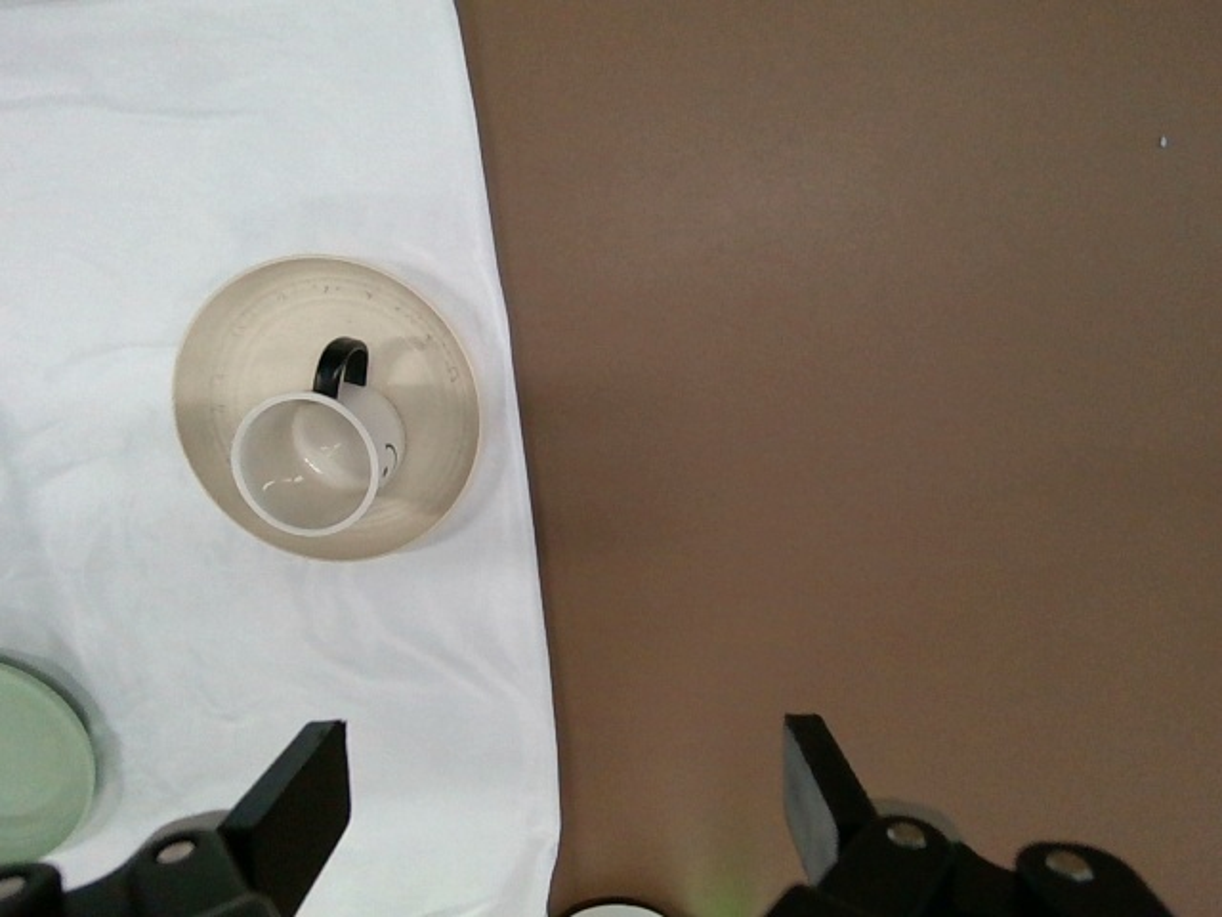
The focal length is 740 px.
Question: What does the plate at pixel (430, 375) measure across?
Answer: ~22.2 cm

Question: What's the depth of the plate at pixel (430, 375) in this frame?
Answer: ~54.7 cm

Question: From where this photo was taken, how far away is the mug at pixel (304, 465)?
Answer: ~56.3 cm

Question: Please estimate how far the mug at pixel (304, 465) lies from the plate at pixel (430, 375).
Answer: ~12.2 cm

